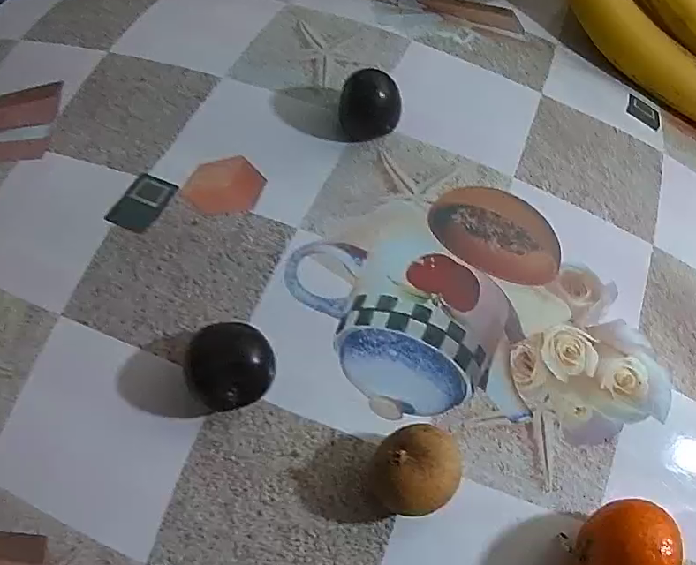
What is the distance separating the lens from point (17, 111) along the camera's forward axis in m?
0.22

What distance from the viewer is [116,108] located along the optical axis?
0.22 metres

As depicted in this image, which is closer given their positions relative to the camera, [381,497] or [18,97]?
[381,497]

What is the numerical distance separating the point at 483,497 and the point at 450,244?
0.300ft

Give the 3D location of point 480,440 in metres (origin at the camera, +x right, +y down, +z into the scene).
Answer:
(0.042, 0.050, 0.164)

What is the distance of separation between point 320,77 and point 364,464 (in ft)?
0.55

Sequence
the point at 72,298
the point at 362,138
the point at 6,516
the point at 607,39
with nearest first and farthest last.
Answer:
the point at 6,516, the point at 72,298, the point at 362,138, the point at 607,39

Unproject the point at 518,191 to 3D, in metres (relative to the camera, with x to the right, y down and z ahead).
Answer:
(0.068, -0.039, 0.213)

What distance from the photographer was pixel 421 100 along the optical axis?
0.760ft

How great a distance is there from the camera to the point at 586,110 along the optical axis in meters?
0.24

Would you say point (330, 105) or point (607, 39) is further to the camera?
point (607, 39)

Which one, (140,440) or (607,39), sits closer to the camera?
(140,440)

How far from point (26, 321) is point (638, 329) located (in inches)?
9.00

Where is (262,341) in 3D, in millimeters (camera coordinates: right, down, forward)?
(-25, 17, 157)

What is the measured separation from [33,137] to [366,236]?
6.30 inches

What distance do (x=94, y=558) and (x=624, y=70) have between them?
0.33 m

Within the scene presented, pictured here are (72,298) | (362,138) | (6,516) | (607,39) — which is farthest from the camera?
(607,39)

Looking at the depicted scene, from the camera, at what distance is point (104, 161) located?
0.21m

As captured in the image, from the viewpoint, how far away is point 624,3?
0.800ft

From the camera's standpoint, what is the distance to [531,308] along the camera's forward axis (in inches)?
7.40

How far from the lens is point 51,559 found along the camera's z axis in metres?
0.14

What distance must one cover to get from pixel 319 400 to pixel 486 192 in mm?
106

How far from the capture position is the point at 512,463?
0.16 m
